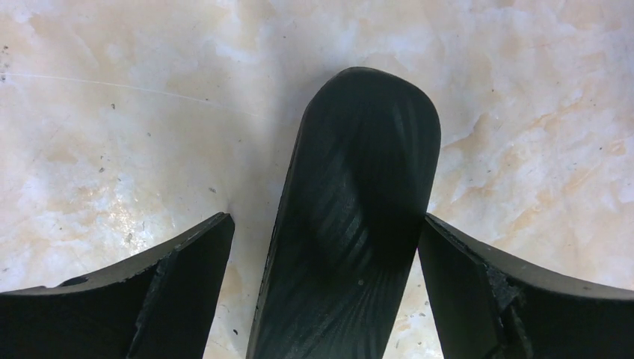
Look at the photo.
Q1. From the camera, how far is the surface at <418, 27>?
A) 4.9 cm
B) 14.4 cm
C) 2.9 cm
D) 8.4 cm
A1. B)

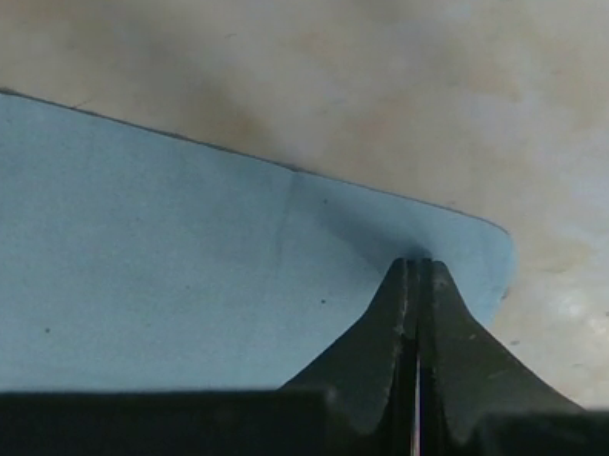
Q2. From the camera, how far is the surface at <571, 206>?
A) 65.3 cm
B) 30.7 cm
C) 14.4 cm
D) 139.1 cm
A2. C)

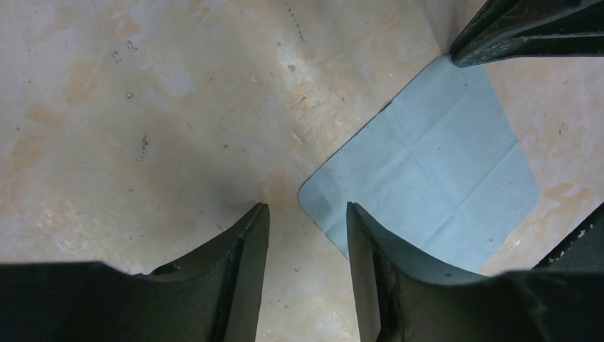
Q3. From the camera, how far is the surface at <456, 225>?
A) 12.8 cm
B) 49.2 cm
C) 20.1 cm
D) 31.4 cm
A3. C)

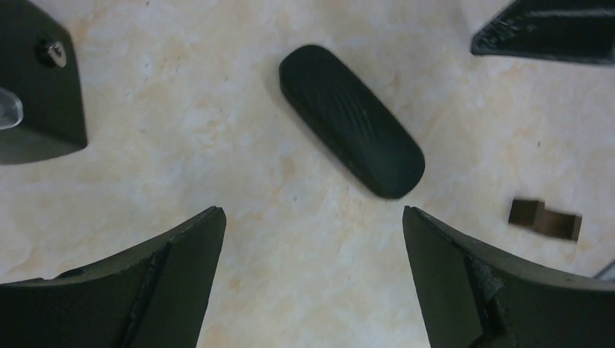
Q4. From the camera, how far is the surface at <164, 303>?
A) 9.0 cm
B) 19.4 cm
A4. A)

